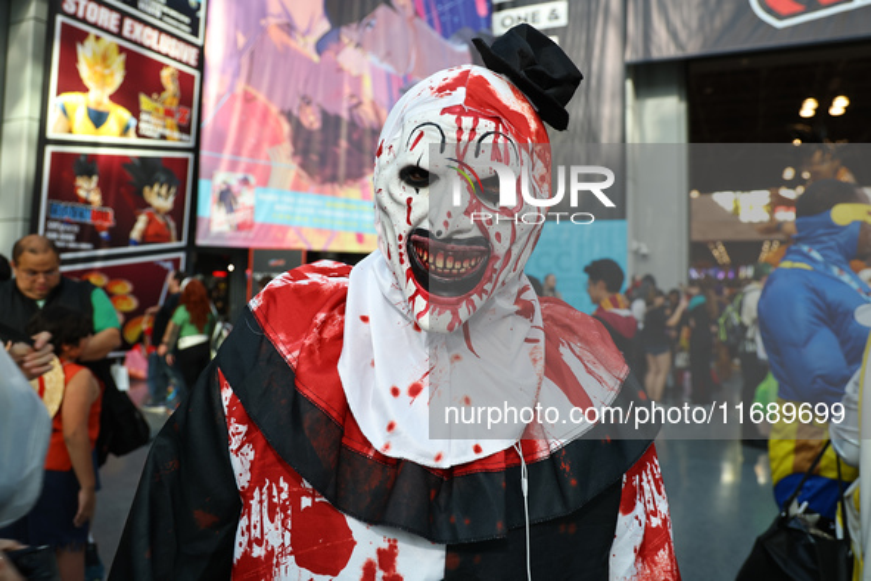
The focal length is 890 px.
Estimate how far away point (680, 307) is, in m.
0.926
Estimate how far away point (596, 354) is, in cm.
95.7
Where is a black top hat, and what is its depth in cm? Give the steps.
Position in the image: (535, 70)
Edges: (501, 36), (568, 126)
Apparent span = √((568 - 501)² + (126 - 36)²) = 112 px
Real span ≈ 11.8 cm
Depth = focal length · real span / apparent span = 890 · 11.8 / 112 = 93.8 cm
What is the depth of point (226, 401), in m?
0.886
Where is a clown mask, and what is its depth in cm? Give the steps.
Position in the image: (460, 193)
Edges: (442, 332), (475, 67)
Apparent span = √((475 - 442)² + (332 - 67)²) = 267 px
Real span ≈ 26.2 cm
Depth = focal length · real span / apparent span = 890 · 26.2 / 267 = 87.3 cm
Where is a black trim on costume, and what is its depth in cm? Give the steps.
Position in the image: (410, 479)
Edges: (230, 385), (596, 497)
Apparent span = √((596 - 230)² + (497 - 385)²) = 383 px
Real span ≈ 36.5 cm
Depth = focal length · real span / apparent span = 890 · 36.5 / 383 = 84.8 cm
